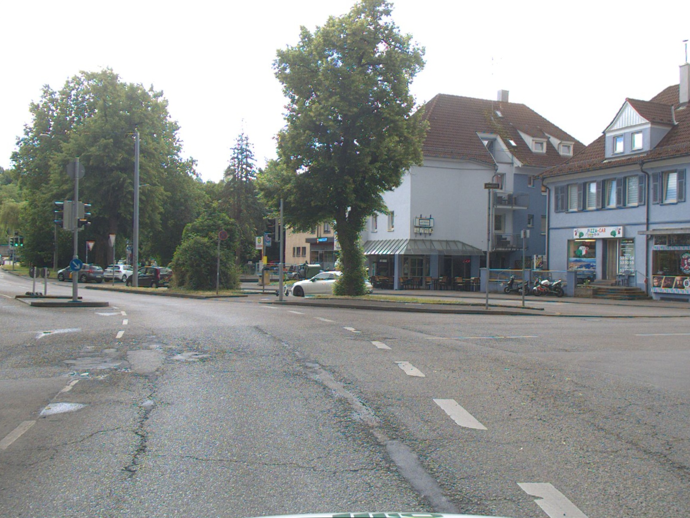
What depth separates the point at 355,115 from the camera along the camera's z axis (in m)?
27.7

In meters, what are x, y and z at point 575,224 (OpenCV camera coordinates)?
(14.40, -2.07, 43.37)

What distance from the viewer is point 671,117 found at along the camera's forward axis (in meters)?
39.8

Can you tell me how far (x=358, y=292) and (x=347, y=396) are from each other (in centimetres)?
2220

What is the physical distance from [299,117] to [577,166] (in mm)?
20506

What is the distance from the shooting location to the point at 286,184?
30.2 metres

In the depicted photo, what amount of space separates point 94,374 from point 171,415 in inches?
122

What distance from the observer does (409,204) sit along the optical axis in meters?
47.9

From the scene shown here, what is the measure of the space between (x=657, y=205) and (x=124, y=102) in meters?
48.2

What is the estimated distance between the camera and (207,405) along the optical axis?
7.52 metres

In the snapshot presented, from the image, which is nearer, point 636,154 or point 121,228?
point 636,154

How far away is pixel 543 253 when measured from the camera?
5248 centimetres

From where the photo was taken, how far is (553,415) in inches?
286

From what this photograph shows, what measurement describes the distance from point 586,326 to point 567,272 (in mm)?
20733

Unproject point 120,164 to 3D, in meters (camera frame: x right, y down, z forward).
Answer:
(-19.67, -7.91, 61.06)

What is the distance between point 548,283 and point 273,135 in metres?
19.7

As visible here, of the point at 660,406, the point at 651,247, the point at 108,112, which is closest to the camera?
the point at 660,406

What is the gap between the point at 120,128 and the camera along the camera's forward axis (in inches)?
2448

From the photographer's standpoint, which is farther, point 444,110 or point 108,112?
point 108,112

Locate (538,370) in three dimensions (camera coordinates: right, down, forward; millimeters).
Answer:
(2917, 1591, 10468)

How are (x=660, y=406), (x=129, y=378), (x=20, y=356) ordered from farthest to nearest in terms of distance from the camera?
(x=20, y=356) > (x=129, y=378) > (x=660, y=406)

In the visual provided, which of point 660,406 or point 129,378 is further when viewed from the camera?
point 129,378

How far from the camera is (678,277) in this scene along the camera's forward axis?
36050 millimetres
